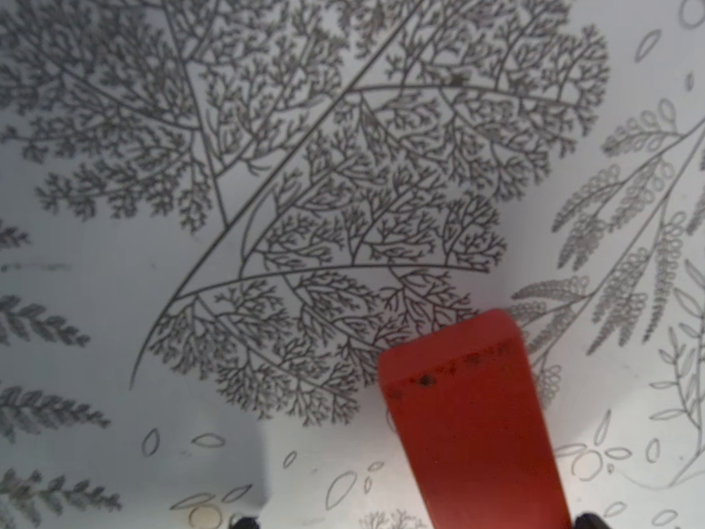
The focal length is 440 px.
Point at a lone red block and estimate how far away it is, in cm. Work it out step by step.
Location: (478, 460)
Opposite edges: (418, 488), (549, 438)
Span in the image = sqrt((549 - 418)^2 + (488 - 438)^2) = 140 px
True span ≈ 2.8 cm
Distance from the camera = focal length * true span / span in the image = 440 * 2.8 / 140 = 8.8 cm
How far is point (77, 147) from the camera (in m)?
0.081
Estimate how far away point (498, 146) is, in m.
0.089
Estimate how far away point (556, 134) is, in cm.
9.0
